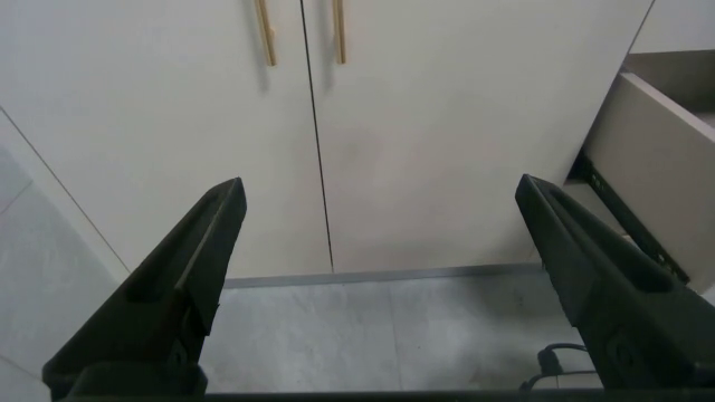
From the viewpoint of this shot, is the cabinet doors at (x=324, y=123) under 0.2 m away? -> no
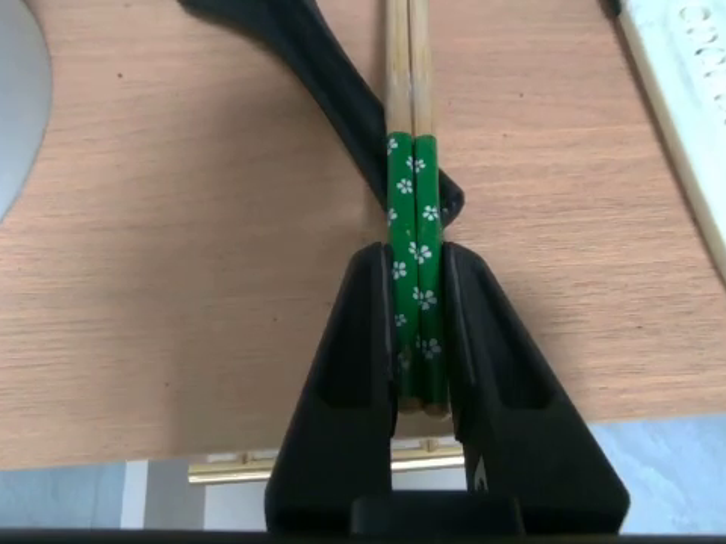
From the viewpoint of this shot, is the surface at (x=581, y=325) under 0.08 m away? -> no
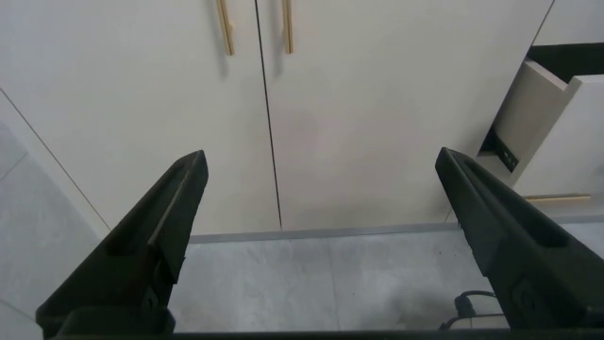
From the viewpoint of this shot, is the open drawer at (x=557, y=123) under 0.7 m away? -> yes
